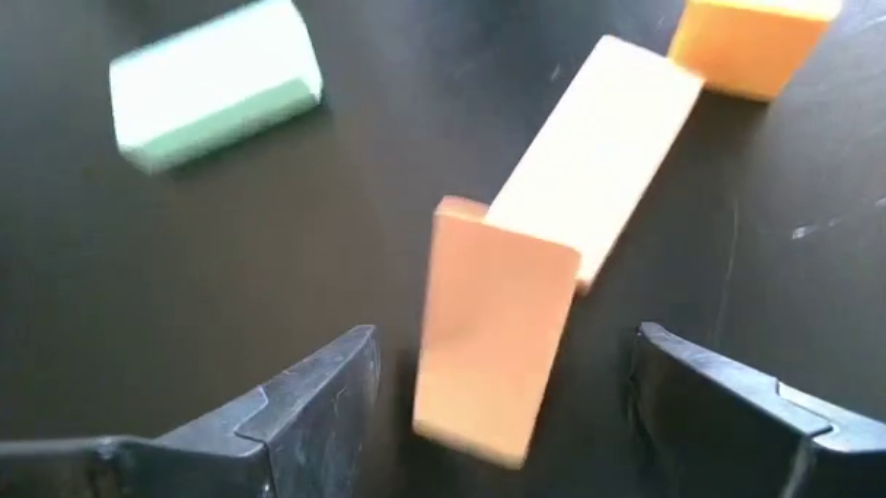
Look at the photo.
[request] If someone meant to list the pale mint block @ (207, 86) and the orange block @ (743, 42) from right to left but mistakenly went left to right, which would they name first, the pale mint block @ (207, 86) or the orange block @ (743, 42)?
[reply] the pale mint block
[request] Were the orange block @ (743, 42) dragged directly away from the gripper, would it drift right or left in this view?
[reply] right
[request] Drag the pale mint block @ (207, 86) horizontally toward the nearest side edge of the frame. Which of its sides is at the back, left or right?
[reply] right
